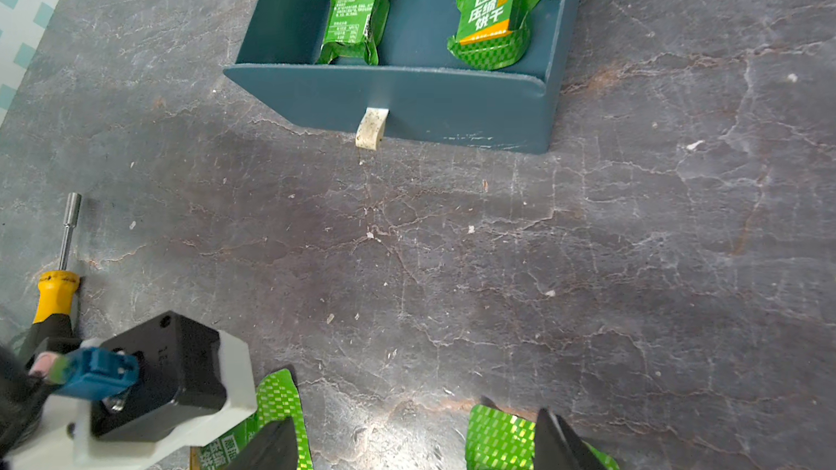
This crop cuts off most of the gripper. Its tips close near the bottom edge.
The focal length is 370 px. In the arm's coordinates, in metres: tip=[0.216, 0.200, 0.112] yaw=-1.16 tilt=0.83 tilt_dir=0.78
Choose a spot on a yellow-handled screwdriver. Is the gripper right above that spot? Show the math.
Yellow-handled screwdriver: pixel (57, 284)
Where the gripper would land: (483, 408)
Offset right in the image ≈ -0.362 m
Offset up in the image ≈ 0.078 m
Image right, in the arm's axes = (cos(yaw), sin(yaw)) = (cos(-1.16), sin(-1.16)) = (0.399, -0.917)
Image up, in the arm's axes = (-sin(yaw), cos(yaw)) = (0.917, 0.399)
Move = offset right × image right + offset up × image up = -0.362 × (0.399, -0.917) + 0.078 × (0.917, 0.399) = (-0.073, 0.363) m
Goal = tip + move = (0.216, 0.200) + (-0.073, 0.363) = (0.143, 0.563) m
Length of the move = √((-0.073)² + 0.363²) = 0.370 m
Lined up (within 0.02 m)? 0.370 ≥ 0.02, so no
